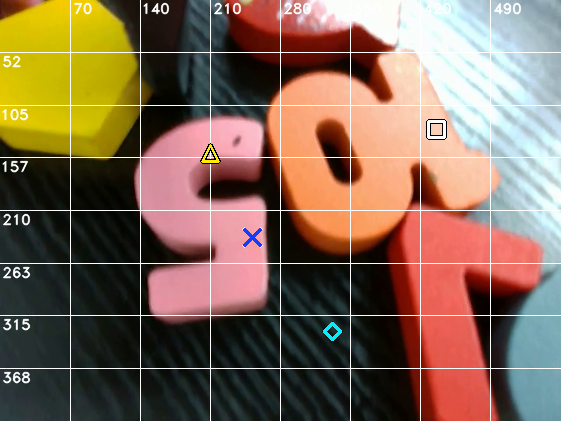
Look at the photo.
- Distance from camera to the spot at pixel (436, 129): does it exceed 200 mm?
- nope
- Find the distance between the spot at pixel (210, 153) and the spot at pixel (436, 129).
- 43 mm
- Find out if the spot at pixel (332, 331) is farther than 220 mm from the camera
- nope
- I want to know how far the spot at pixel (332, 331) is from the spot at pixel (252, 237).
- 25 mm
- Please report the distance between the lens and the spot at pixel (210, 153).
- 98 mm
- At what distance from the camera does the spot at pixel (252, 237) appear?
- 92 mm
